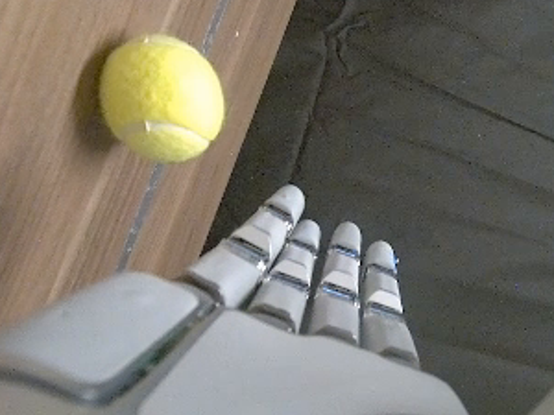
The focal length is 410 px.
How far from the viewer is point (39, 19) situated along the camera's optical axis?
206 mm

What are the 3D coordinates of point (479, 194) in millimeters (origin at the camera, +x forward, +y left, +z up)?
(619, -329, 21)

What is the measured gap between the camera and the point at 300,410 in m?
0.059

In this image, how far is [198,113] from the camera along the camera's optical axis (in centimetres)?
24.8

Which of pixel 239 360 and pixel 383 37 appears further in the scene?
pixel 383 37

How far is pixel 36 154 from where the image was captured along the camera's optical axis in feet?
0.762

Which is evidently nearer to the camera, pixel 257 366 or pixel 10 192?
pixel 257 366

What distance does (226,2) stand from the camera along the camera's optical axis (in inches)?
15.46

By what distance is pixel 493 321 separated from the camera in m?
0.596

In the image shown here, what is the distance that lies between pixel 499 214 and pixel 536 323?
0.180 metres

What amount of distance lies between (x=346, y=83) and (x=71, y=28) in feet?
1.560

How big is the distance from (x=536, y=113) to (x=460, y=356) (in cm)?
39.7

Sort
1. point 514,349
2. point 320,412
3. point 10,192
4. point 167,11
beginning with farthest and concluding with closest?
point 514,349 → point 167,11 → point 10,192 → point 320,412

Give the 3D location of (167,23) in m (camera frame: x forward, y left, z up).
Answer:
(0.308, 0.068, 0.112)

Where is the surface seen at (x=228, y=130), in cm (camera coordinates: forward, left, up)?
(53.3, 5.3, 8.5)

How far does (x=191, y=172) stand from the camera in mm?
455

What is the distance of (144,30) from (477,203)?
1.737ft

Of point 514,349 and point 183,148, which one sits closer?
point 183,148

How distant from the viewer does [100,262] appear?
334 millimetres

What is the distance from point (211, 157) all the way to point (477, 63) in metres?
0.450

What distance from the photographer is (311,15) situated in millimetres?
654

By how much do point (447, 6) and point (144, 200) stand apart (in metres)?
0.552

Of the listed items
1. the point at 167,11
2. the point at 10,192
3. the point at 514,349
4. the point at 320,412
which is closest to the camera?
the point at 320,412
